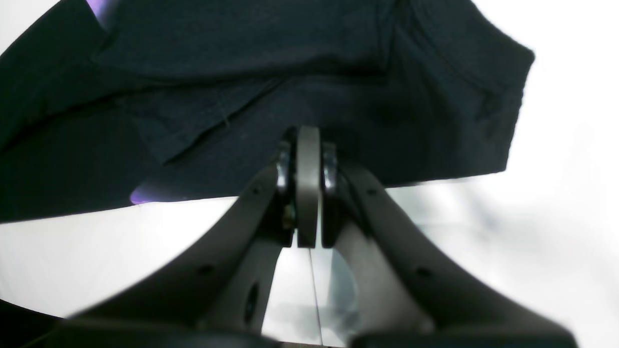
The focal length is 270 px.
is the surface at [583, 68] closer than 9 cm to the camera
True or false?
false
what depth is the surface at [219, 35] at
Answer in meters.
About 0.171 m from the camera.
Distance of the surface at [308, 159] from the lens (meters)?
0.096 m or so.
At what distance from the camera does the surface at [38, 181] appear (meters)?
The depth is 0.245 m.
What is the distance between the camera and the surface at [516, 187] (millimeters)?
The depth is 139 mm.
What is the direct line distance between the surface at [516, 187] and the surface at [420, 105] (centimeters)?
I'd say 6.5 cm.
